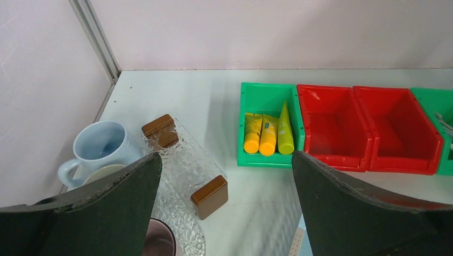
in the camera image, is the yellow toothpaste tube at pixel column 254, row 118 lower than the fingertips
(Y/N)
N
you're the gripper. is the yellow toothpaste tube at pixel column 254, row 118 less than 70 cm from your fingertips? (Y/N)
Y
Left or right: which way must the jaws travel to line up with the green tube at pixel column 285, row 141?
right
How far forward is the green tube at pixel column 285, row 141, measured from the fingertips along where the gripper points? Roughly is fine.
approximately 17 cm
